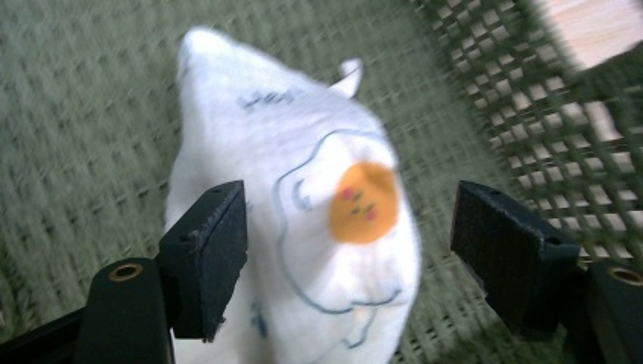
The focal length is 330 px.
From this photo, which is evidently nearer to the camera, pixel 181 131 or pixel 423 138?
pixel 181 131

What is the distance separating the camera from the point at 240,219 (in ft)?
0.313

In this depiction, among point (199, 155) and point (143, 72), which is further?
point (143, 72)

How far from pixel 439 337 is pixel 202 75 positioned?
17.8 centimetres

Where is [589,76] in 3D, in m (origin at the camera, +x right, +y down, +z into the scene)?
(0.110, -0.044, 0.135)

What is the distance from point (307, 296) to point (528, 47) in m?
0.152

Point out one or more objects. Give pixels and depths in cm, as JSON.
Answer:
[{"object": "cloth", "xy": [319, 228], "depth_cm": 13.8}]

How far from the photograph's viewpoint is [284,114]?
14.6cm

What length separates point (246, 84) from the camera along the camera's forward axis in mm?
149

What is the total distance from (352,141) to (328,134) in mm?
11

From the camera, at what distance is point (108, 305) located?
5.6 centimetres

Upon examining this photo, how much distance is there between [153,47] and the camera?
179mm

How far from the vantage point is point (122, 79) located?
173 millimetres

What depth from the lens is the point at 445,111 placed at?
0.202 meters

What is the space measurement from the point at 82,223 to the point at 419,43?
21.3 cm

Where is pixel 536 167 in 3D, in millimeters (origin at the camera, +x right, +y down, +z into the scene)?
(118, -8, 180)

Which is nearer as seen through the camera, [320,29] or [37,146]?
[37,146]

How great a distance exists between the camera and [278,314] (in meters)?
0.138
